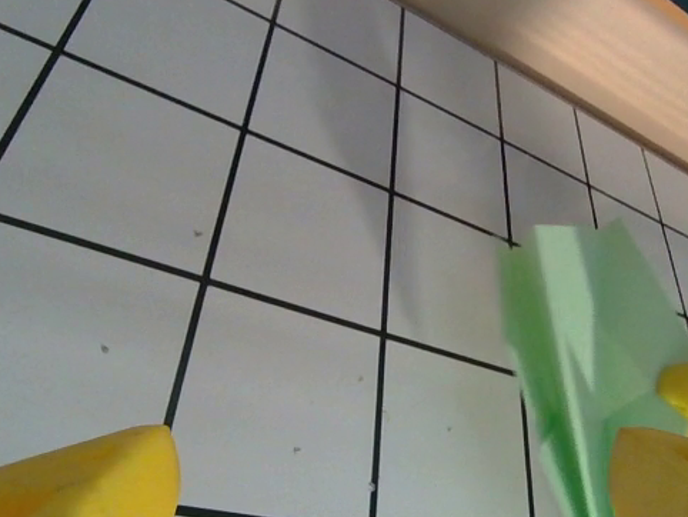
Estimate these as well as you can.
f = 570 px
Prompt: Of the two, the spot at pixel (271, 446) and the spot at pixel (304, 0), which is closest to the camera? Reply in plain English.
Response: Comparing the spot at pixel (271, 446) with the spot at pixel (304, 0), the nearer to the camera is the spot at pixel (271, 446).

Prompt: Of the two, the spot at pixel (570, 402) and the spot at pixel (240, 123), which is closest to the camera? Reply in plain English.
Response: Comparing the spot at pixel (570, 402) with the spot at pixel (240, 123), the nearer to the camera is the spot at pixel (570, 402).

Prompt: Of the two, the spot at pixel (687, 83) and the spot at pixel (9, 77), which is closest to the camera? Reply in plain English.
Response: Comparing the spot at pixel (687, 83) with the spot at pixel (9, 77), the nearer to the camera is the spot at pixel (9, 77).

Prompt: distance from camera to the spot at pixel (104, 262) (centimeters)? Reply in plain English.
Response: The scene depth at the spot at pixel (104, 262) is 25.7 centimeters.

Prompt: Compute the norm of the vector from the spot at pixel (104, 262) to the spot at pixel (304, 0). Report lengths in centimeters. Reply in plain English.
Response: Measured in 3D, the distance from the spot at pixel (104, 262) to the spot at pixel (304, 0) is 25.3 centimeters.

